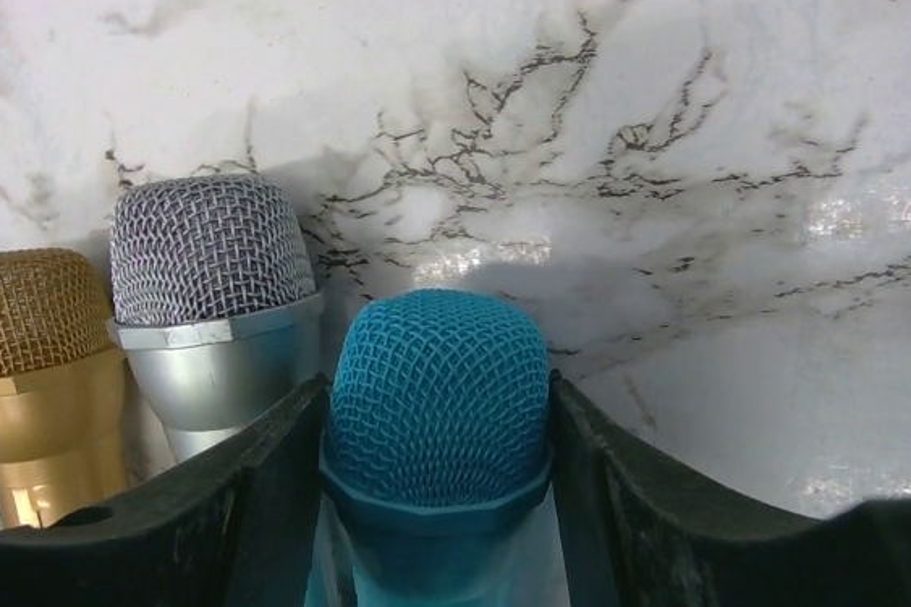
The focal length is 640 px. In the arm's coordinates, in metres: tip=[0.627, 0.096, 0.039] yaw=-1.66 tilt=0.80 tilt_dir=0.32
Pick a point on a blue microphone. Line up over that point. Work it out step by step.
Blue microphone: pixel (434, 450)
Going straight down, the gripper lands at: (439, 393)
Offset right in the picture ≈ 0.013 m
Offset up in the picture ≈ -0.001 m
Picture right, in the arm's axes = (cos(yaw), sin(yaw)) = (cos(-1.66), sin(-1.66)) = (-0.089, -0.996)
Picture up, in the arm's axes = (-sin(yaw), cos(yaw)) = (0.996, -0.089)
Move = offset right × picture right + offset up × picture up = 0.013 × (-0.089, -0.996) + (-0.001) × (0.996, -0.089) = (-0.002, -0.013) m
New position = tip + move = (0.627, 0.096) + (-0.002, -0.013) = (0.625, 0.083) m
Distance to move = √((-0.002)² + (-0.013)²) = 0.013 m
Lined up before moving (within 0.02 m)? 0.013 < 0.02, so yes
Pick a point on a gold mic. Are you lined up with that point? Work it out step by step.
Gold mic: pixel (34, 382)
Going straight down, the gripper lands at: (439, 393)
Offset right in the picture ≈ -0.107 m
Offset up in the picture ≈ -0.001 m
Picture right, in the arm's axes = (cos(yaw), sin(yaw)) = (cos(-1.66), sin(-1.66)) = (-0.089, -0.996)
Picture up, in the arm's axes = (-sin(yaw), cos(yaw)) = (0.996, -0.089)
Move = offset right × picture right + offset up × picture up = -0.107 × (-0.089, -0.996) + (-0.001) × (0.996, -0.089) = (0.009, 0.107) m
New position = tip + move = (0.627, 0.096) + (0.009, 0.107) = (0.636, 0.203) m
Distance to move = √(0.009² + 0.107²) = 0.107 m
Lined up (within 0.02 m)? 0.107 ≥ 0.02, so no
